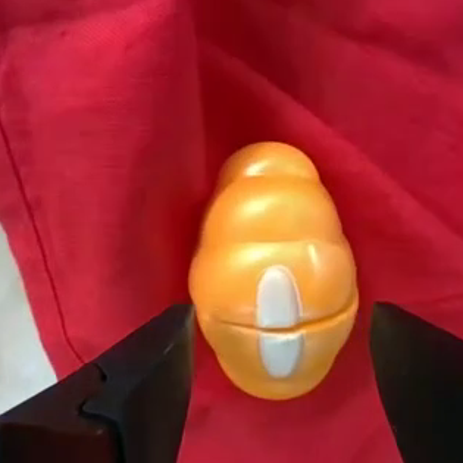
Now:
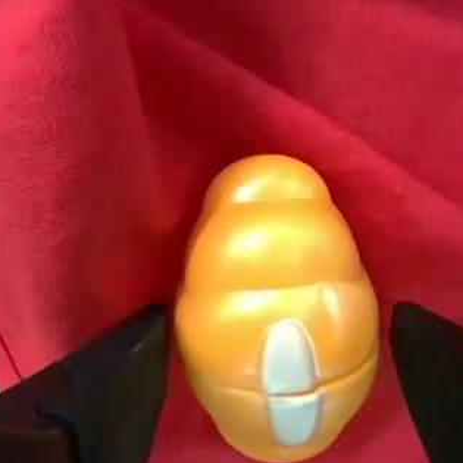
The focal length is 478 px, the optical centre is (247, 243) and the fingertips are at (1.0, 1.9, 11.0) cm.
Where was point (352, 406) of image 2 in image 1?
[329, 353]
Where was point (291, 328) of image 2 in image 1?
[280, 273]
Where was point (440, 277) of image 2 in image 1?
[410, 267]
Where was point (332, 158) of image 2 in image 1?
[334, 161]
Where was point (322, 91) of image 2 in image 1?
[329, 110]
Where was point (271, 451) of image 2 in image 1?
[261, 386]
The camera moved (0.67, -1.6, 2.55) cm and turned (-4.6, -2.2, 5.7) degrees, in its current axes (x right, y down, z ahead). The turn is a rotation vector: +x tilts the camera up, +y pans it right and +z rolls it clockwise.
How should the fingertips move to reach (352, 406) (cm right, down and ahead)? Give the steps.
Match in image 1: (329, 353)
Lens distortion: small
With the camera's turn undone = (329, 353) rotated by (4.6, 2.2, -5.7) degrees = (355, 305)
Disparity in y = 305 - 406 = -101 px
Pixels from centre = 305 - 243 = 62 px
Depth = (focal length * move down - pixels from centre * move ahead) / disparity = (478 * (-1.6) - 62 * 2.55) / (-101) = (-764.8 - 158.1) / (-101) = -922.9 / (-101) = 9.1 cm
Right of the camera = (x - centre x) * depth / focal length = (352 - 247) * 9.1 / 478 = 2.0 cm
Down from the camera = (y - centre y) * depth / focal length = (406 - 243) * 9.1 / 478 = 3.1 cm
Offset = (right, down, depth) - fingertips = (2.0, 3.1, 9.1) - (1.0, 1.9, 11.0) = (1.0, 1.2, -1.9) cm
Between the fingers? yes
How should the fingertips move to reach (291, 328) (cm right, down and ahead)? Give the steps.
Match in image 1: (280, 273)
Lens distortion: small
With the camera's turn undone = (280, 273) rotated by (4.6, 2.2, -5.7) degrees = (299, 230)
Disparity in y = 230 - 328 = -98 px
Pixels from centre = 230 - 243 = -13 px
Depth = (focal length * move down - pixels from centre * move ahead) / disparity = (478 * (-1.6) - (-13) * 2.55) / (-98) = (-764.8 - (-33.15)) / (-98) = -731.65 / (-98) = 7.5 cm
Right of the camera = (x - centre x) * depth / focal length = (291 - 247) * 7.5 / 478 = 0.7 cm
Down from the camera = (y - centre y) * depth / focal length = (328 - 243) * 7.5 / 478 = 1.3 cm
Offset = (right, down, depth) - fingertips = (0.7, 1.3, 7.5) - (1.0, 1.9, 11.0) = (-0.3, -0.6, -3.5) cm
Between the fingers? maybe
